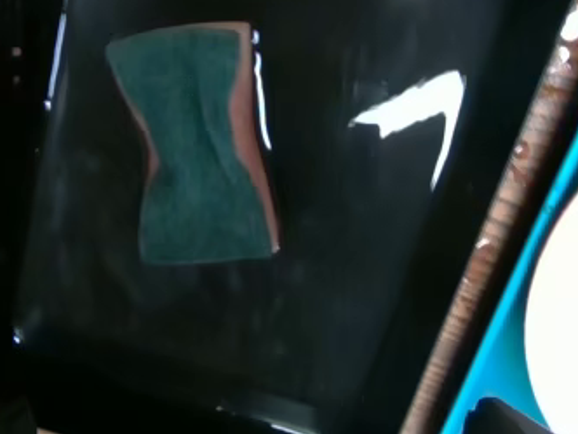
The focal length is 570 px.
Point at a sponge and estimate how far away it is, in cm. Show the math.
Pixel: (181, 67)
Endpoints: (176, 26), (208, 261)
Size in the image = √((208 - 176)² + (261 - 26)²) = 237 px
Real size ≈ 8.8 cm
Depth = focal length × real size / size in the image = 570 × 8.8 / 237 = 21.2 cm
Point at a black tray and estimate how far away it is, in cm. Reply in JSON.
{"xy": [232, 370], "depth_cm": 26.3}
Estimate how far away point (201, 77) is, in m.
0.203
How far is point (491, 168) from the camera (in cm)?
20.2
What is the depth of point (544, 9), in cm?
19.7
